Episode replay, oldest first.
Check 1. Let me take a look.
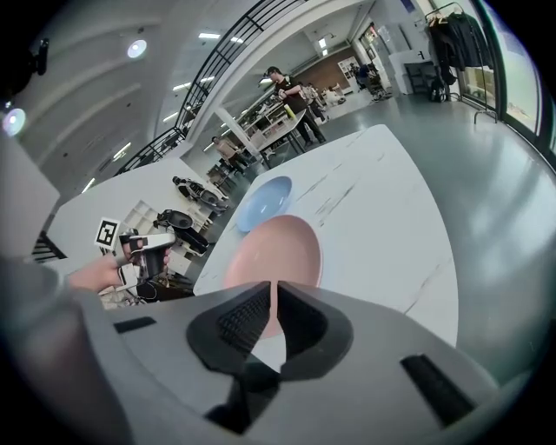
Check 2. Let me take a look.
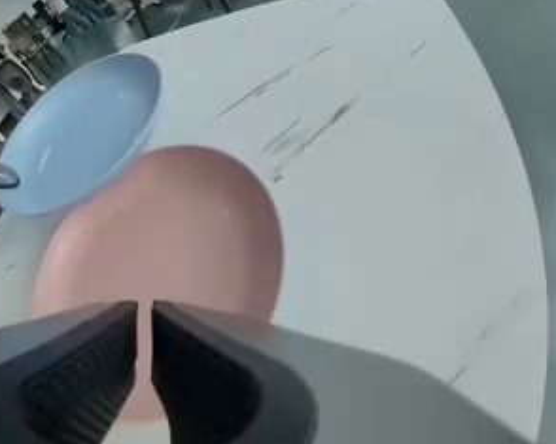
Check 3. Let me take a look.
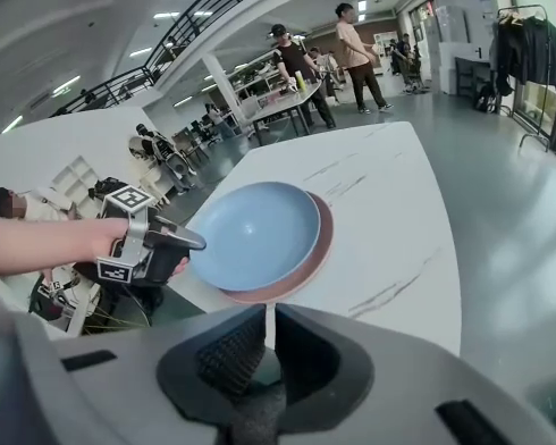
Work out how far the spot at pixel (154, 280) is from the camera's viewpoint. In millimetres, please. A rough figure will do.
244 millimeters
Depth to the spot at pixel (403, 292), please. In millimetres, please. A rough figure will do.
198 millimeters
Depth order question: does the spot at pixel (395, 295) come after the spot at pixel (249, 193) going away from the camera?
no
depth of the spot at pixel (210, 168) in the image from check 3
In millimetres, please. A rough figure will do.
3708 millimeters
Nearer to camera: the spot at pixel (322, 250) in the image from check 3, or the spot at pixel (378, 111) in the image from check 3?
the spot at pixel (322, 250) in the image from check 3
